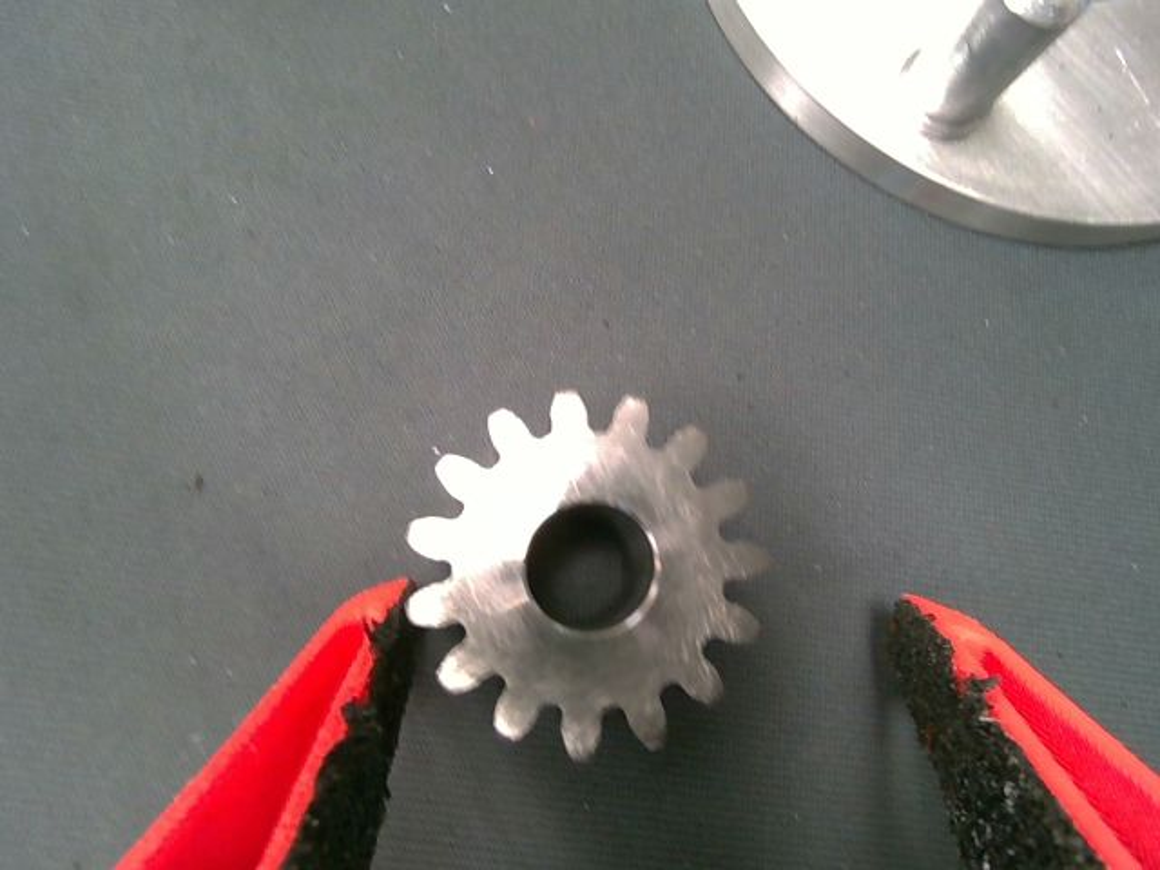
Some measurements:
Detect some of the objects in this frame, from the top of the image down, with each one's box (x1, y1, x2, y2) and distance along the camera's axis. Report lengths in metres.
round metal base: [709, 0, 1160, 245], 0.117 m
silver metal gear: [406, 392, 768, 761], 0.076 m

